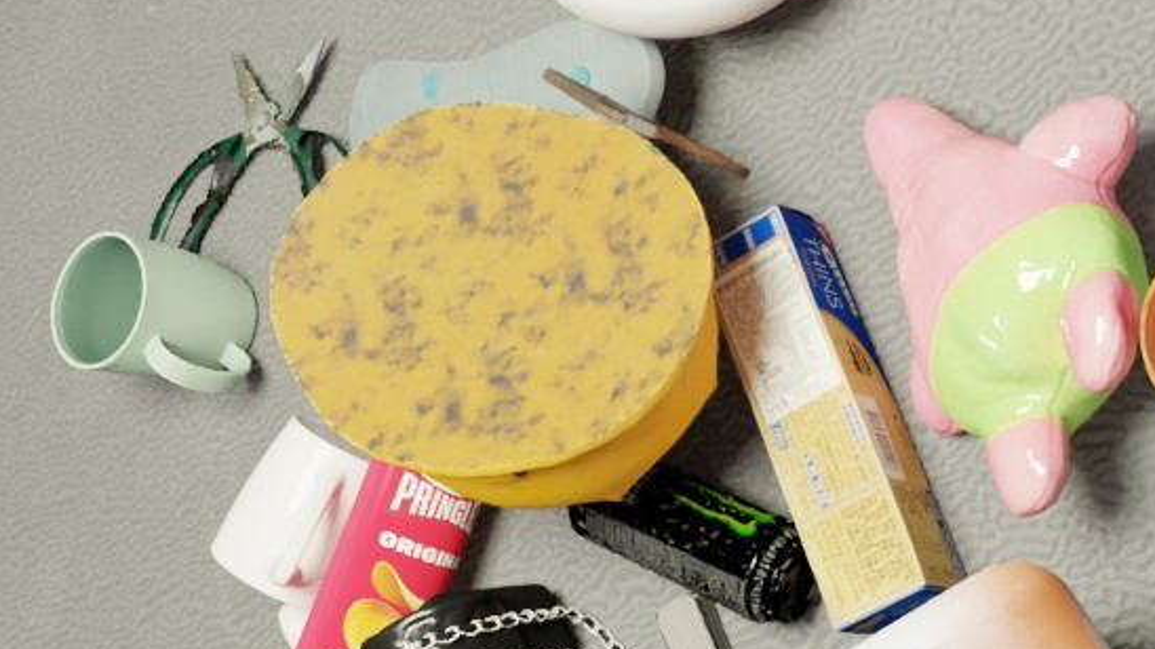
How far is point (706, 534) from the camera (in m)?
0.952
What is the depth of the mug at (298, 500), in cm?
109.1
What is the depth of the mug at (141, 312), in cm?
118.4
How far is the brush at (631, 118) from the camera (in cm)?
98.7
